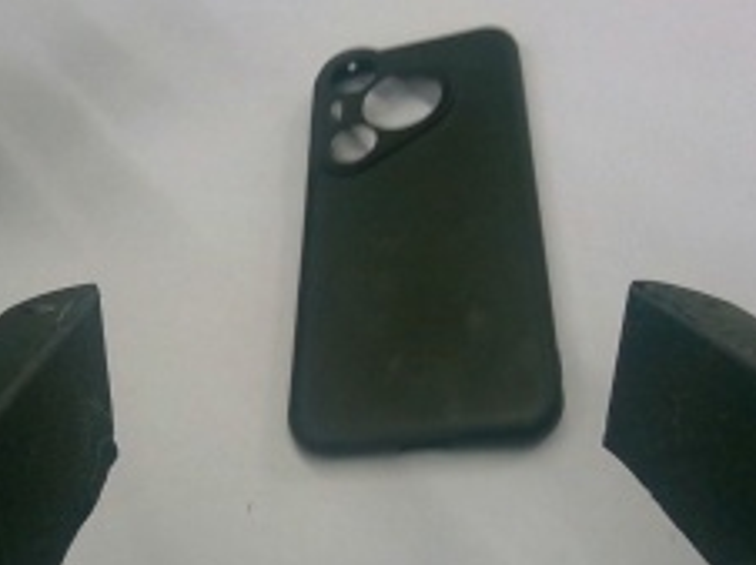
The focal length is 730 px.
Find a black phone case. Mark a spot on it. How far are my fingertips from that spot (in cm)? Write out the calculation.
Where the fingertips would meet: pixel (367, 386), depth ≈ 11.2 cm
Black phone case: pixel (426, 369), depth ≈ 20.8 cm
Ahead = object depth - fingertip depth = 20.8 - 11.2 = 9.6 cm
Right of the fingertips ≈ 2.4 cm
Down from the fingertips ≈ 0.1 cm
Straight-line distance = √(ahead² + right² + down²) = √(9.6² + 2.4² + 0.1²) = 9.9 cm
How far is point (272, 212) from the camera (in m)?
0.269
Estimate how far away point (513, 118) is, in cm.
24.3
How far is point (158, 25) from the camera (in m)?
0.356
